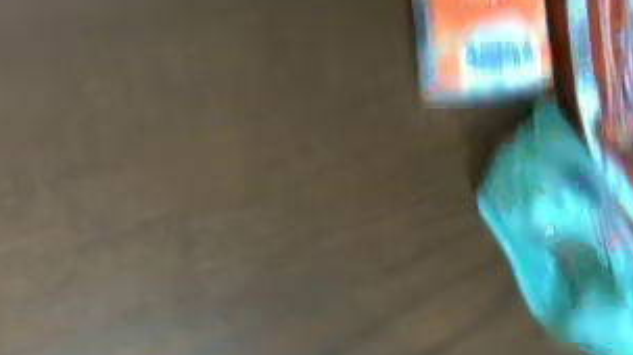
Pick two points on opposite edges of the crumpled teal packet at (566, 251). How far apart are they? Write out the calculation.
Actual span ≈ 5.4 cm
Opposite edges: (514, 278), (626, 221)
Apparent span = sqrt((626 - 514)^2 + (278 - 221)^2) = 126 px
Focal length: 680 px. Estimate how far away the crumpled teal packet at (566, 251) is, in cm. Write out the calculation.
Distance = focal length * actual span / apparent span = 680 * 5.4 / 126 = 29.1 cm
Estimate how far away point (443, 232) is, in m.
0.311
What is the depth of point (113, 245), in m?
0.291
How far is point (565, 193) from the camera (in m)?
0.273
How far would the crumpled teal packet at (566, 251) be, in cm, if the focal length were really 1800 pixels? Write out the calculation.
Distance = focal length * actual span / apparent span = 1800 * 5.4 / 126 = 77.1 cm
